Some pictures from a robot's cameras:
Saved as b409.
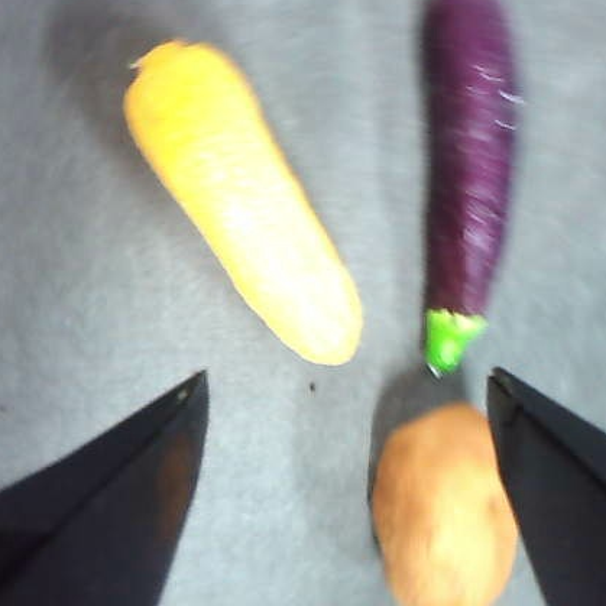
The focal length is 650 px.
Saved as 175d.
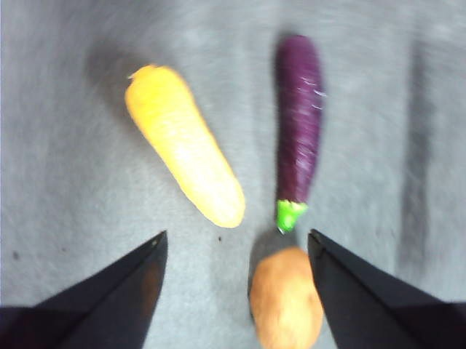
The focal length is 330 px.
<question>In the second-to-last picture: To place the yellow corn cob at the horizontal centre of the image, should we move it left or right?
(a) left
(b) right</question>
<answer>b</answer>
